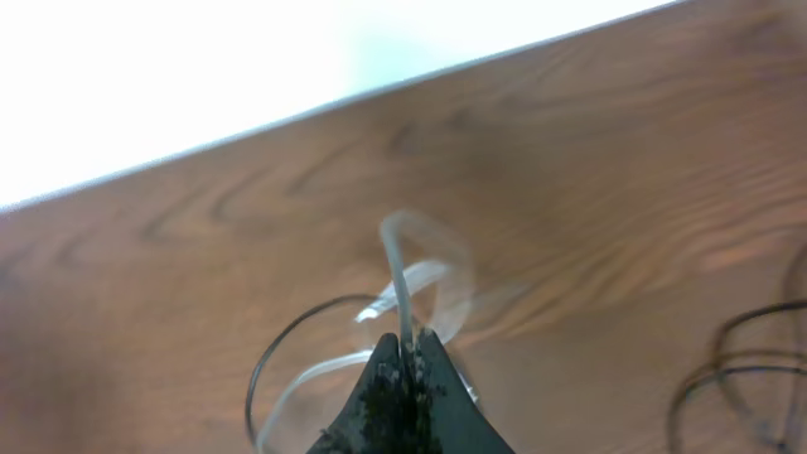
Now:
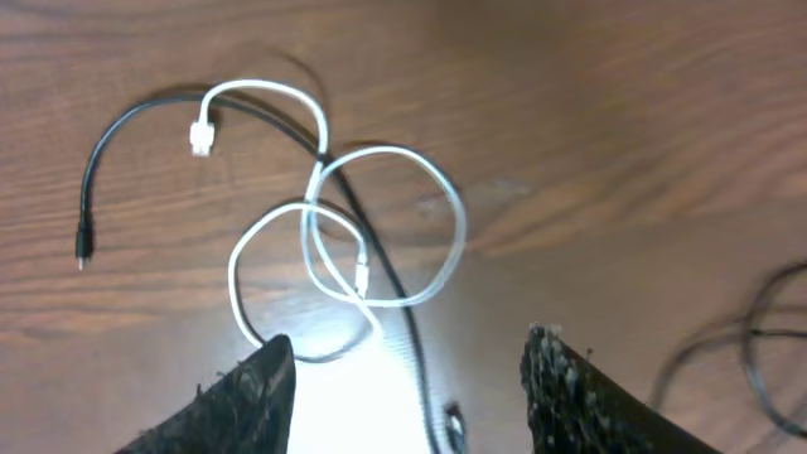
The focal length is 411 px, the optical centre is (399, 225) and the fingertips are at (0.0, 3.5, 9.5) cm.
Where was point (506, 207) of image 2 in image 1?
[514, 301]
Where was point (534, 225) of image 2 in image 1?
[535, 311]
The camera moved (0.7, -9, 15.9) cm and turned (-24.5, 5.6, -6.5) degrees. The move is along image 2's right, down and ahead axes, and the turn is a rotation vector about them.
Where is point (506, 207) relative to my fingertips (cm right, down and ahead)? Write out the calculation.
Same point in image 1: (514, 301)
Lens distortion: small
With the camera's turn undone = (514, 301) rotated by (24.5, -5.6, 6.5) degrees = (473, 133)
Disparity in y = 133 - 207 = -74 px
Pixels from centre = 133 - 225 = -92 px
Depth = (focal length * move down - pixels from centre * move ahead) / disparity = (411 * (-9) - (-92) * 15.9) / (-74) = (-3699 - (-1462.8)) / (-74) = -2236.2 / (-74) = 30.2 cm
Right of the camera = (x - centre x) * depth / focal length = (506 - 399) * 30.2 / 411 = 7.9 cm
Down from the camera = (y - centre y) * depth / focal length = (207 - 225) * 30.2 / 411 = -1.3 cm
Offset = (right, down, depth) - fingertips = (7.9, -1.3, 30.2) - (0.0, 3.5, 9.5) = (7.9, -4.8, 20.7) cm
Between the fingers? no
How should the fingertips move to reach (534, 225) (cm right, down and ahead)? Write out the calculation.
Same point in image 1: (535, 311)
Lens distortion: small
With the camera's turn undone = (535, 311) rotated by (24.5, -5.6, 6.5) degrees = (491, 145)
Disparity in y = 145 - 225 = -80 px
Pixels from centre = 145 - 225 = -80 px
Depth = (focal length * move down - pixels from centre * move ahead) / disparity = (411 * (-9) - (-80) * 15.9) / (-80) = (-3699 - (-1272)) / (-80) = -2427 / (-80) = 30.3 cm
Right of the camera = (x - centre x) * depth / focal length = (534 - 399) * 30.3 / 411 = 10.0 cm
Down from the camera = (y - centre y) * depth / focal length = (225 - 225) * 30.3 / 411 = 0.0 cm
Offset = (right, down, depth) - fingertips = (10.0, 0.0, 30.3) - (0.0, 3.5, 9.5) = (10.0, -3.5, 20.8) cm
Between the fingers? no
